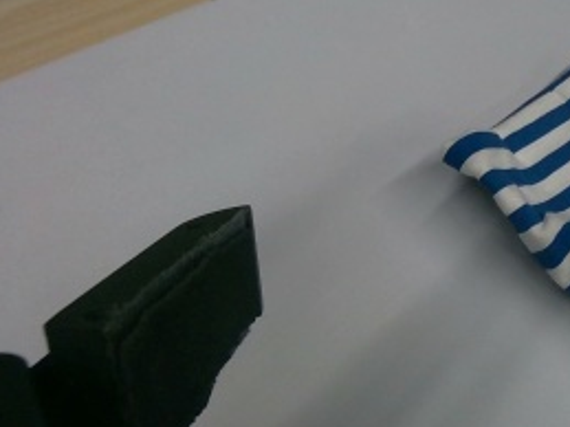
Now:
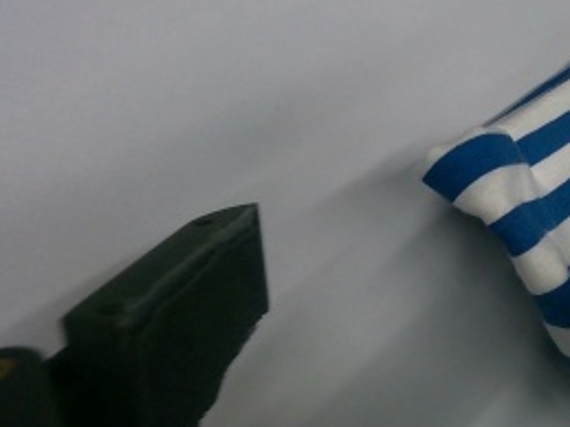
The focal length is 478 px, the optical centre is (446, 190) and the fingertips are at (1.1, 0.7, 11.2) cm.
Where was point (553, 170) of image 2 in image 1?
[531, 154]
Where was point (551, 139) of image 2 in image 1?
[530, 135]
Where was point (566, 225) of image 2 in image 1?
[539, 186]
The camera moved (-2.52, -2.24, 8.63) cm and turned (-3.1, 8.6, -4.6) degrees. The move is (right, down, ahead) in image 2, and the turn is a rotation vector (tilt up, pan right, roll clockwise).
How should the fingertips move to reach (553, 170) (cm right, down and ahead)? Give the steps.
In image 1: (531, 154)
Lens distortion: small
Without the rotation = (531, 154) rotated by (3.1, -8.6, 4.6) degrees = (462, 133)
Shift in x = 462 - 553 = -91 px
Pixels from centre = 462 - 446 = 16 px
Depth = (focal length × move right - pixels from centre × move ahead) / shift = (478 × (-2.52) - 16 × 8.63) / (-91) = (-1204.56 - 138.08) / (-91) = -1342.64 / (-91) = 14.8 cm
Right of the camera = (x - centre x) × depth / focal length = (553 - 446) × 14.8 / 478 = 3.3 cm
Down from the camera = (y - centre y) × depth / focal length = (170 - 190) × 14.8 / 478 = -0.6 cm
Offset = (right, down, depth) - fingertips = (3.3, -0.6, 14.8) - (1.1, 0.7, 11.2) = (2.2, -1.3, 3.6) cm
Would the fingertips close on that exact spot? no
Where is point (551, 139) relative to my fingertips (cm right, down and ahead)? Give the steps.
In image 1: (530, 135)
Lens distortion: small
Without the rotation = (530, 135) rotated by (3.1, -8.6, 4.6) degrees = (463, 114)
Shift in x = 463 - 551 = -88 px
Pixels from centre = 463 - 446 = 17 px
Depth = (focal length × move right - pixels from centre × move ahead) / shift = (478 × (-2.52) - 17 × 8.63) / (-88) = (-1204.56 - 146.71) / (-88) = -1351.27 / (-88) = 15.4 cm
Right of the camera = (x - centre x) × depth / focal length = (551 - 446) × 15.4 / 478 = 3.4 cm
Down from the camera = (y - centre y) × depth / focal length = (139 - 190) × 15.4 / 478 = -1.6 cm
Offset = (right, down, depth) - fingertips = (3.4, -1.6, 15.4) - (1.1, 0.7, 11.2) = (2.3, -2.3, 4.2) cm
Would the fingertips close on that exact spot? no
